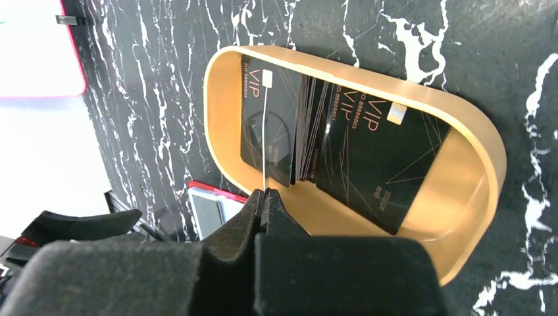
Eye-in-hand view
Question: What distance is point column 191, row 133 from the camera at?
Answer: Around 0.338 m.

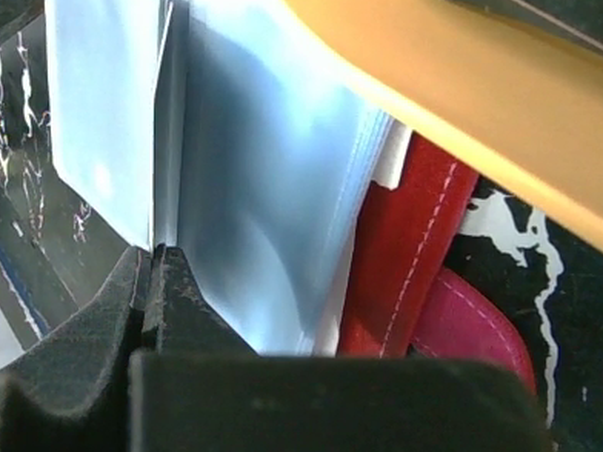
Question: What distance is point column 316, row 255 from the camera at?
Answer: Around 0.148 m.

